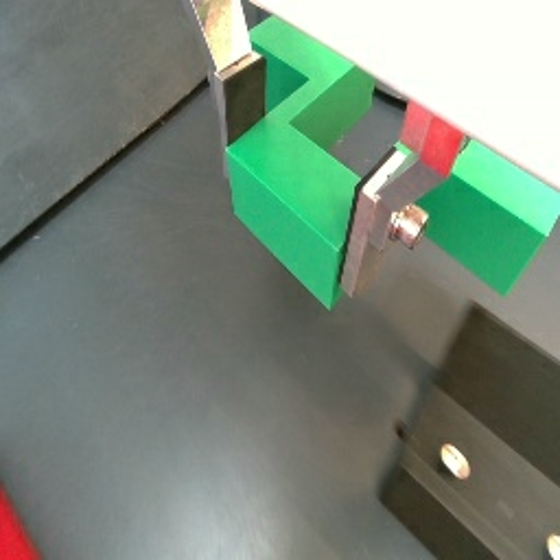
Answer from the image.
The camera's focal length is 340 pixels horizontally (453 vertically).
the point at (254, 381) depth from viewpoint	20.3 centimeters
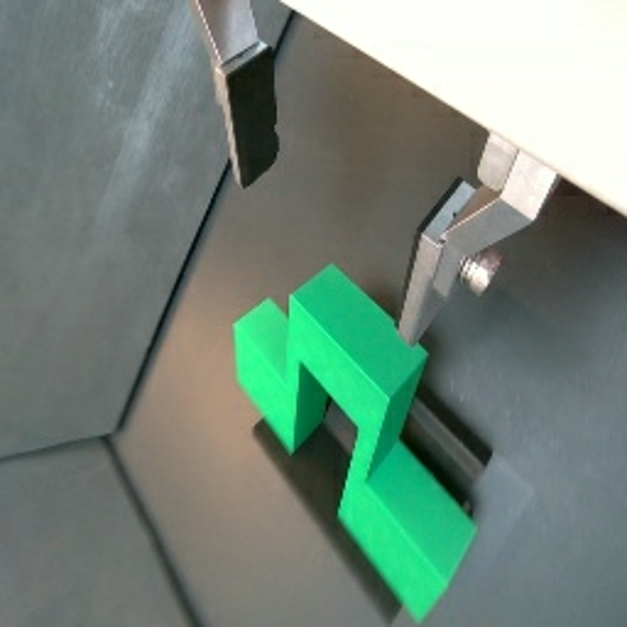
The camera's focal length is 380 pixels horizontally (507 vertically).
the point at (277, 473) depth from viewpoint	25.0 centimeters
